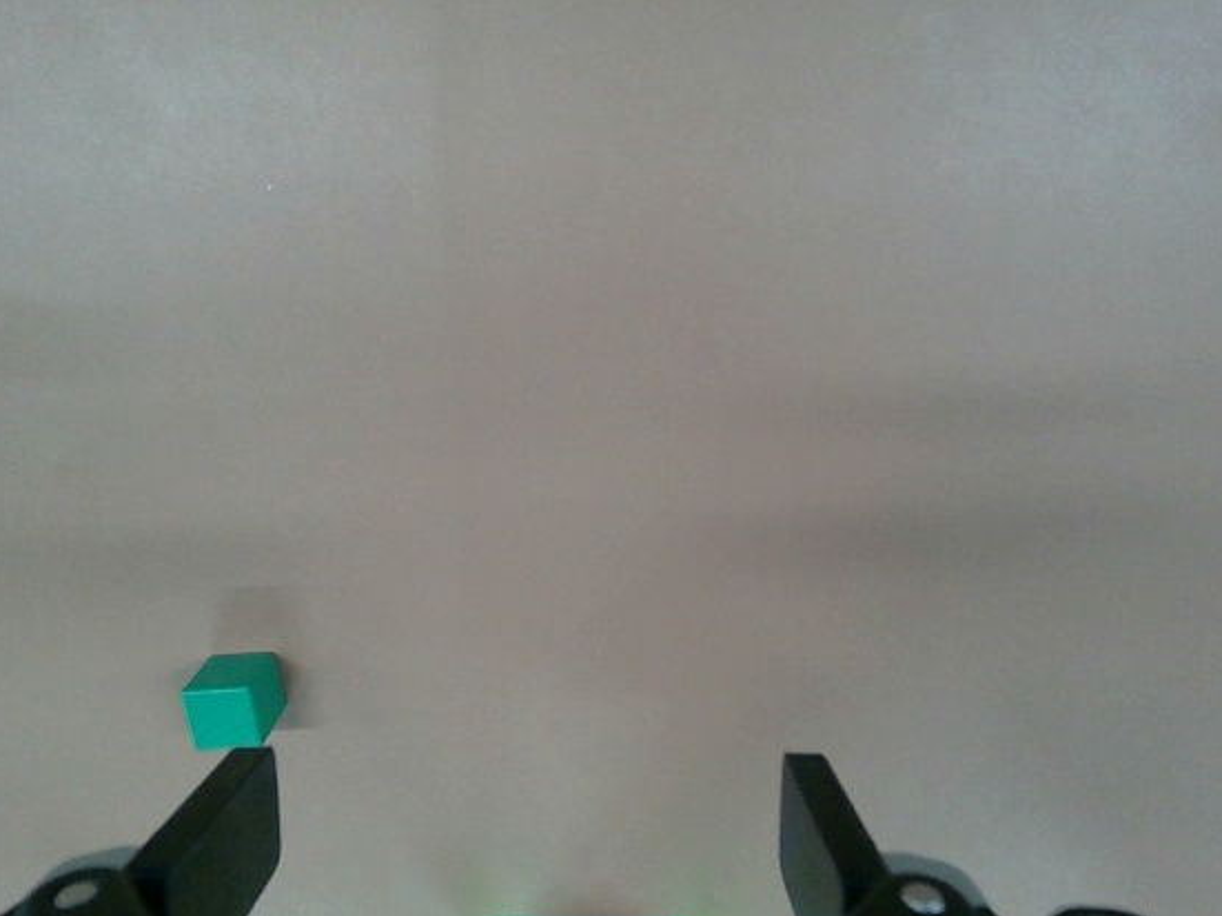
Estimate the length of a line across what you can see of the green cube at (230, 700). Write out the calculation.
True size: about 6.8 cm
Opposite edges: (185, 704), (285, 697)
Size in pixels = sqrt((285 - 185)^2 + (704 - 697)^2) = 100 px
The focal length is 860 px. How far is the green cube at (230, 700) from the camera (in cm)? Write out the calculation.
Distance = focal length * true size / size in pixels = 860 * 6.8 / 100 = 58.5 cm
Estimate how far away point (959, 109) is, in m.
0.525
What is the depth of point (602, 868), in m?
0.691
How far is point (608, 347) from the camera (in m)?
0.568
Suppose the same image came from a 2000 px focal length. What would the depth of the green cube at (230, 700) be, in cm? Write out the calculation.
Distance = focal length * true size / size in pixels = 2000 * 6.8 / 100 = 136.0 cm
